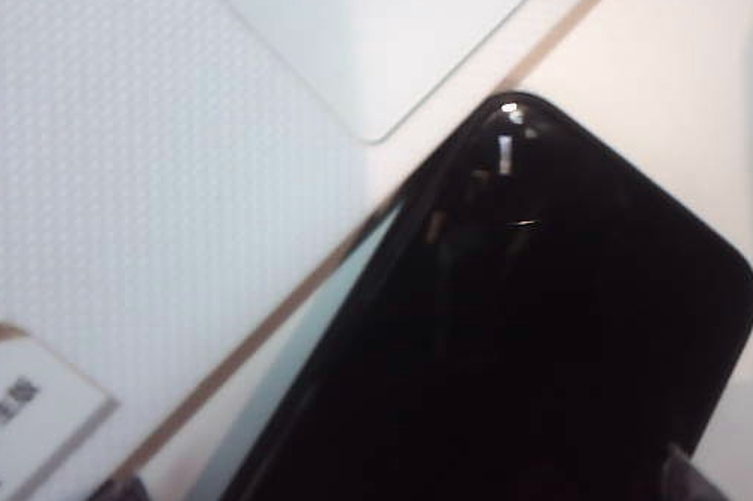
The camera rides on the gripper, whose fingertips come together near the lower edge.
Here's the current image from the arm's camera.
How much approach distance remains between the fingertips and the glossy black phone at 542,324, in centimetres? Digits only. 4.3
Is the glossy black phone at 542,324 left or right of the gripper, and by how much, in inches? 0.9 right
